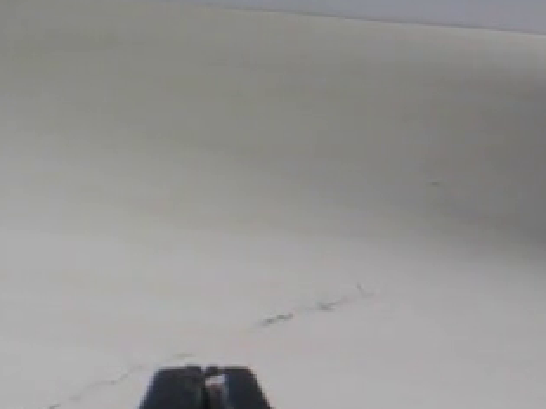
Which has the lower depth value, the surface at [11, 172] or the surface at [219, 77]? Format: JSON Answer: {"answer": "surface at [11, 172]"}
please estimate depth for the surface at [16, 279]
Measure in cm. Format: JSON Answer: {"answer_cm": 38.0}
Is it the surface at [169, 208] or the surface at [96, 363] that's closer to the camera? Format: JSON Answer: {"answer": "surface at [96, 363]"}
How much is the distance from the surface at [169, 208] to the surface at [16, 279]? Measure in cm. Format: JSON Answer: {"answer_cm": 9.0}
